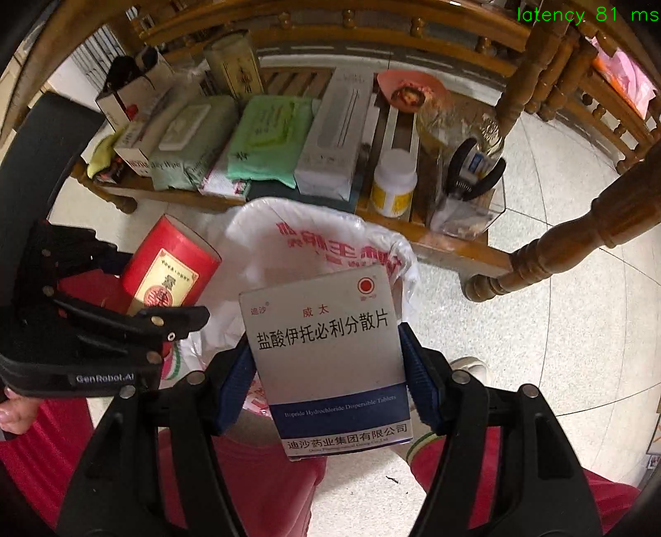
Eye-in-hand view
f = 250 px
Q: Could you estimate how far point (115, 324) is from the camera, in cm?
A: 8.0
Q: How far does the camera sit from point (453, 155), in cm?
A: 24.2
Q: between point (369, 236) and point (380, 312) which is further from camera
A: point (369, 236)
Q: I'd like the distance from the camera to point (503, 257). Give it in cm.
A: 29.7
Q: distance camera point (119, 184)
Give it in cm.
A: 38.5
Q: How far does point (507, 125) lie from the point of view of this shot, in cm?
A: 36.9
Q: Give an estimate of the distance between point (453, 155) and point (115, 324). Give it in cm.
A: 32.0
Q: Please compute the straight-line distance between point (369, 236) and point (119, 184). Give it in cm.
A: 52.9
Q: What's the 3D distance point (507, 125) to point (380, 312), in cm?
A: 53.7
